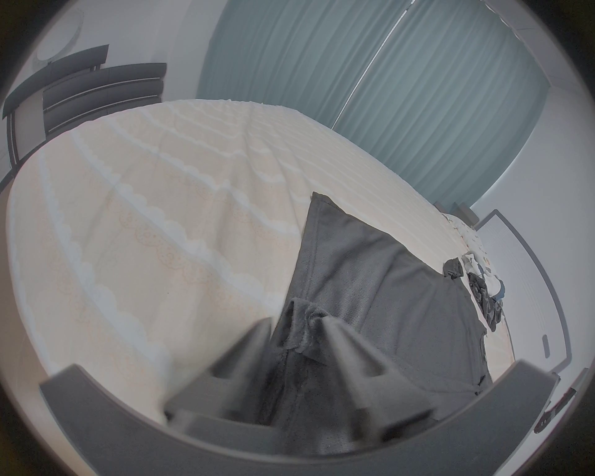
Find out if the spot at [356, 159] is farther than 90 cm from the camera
No
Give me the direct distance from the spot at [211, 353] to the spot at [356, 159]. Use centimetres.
About 74.5 cm
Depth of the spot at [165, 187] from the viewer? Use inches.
About 5.5 in
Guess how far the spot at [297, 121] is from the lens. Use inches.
About 26.1 in
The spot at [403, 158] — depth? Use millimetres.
About 1258 mm
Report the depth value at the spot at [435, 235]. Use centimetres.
About 50.5 cm
